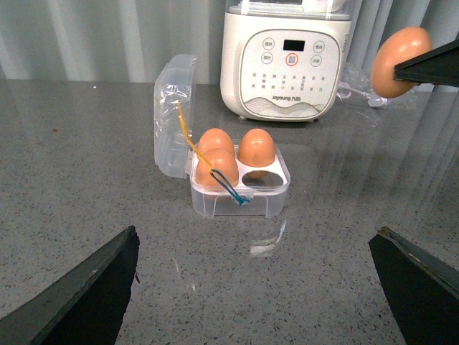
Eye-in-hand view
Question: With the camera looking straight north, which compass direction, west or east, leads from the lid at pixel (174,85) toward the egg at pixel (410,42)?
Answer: east

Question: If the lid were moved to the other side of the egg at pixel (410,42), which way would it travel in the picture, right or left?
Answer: right

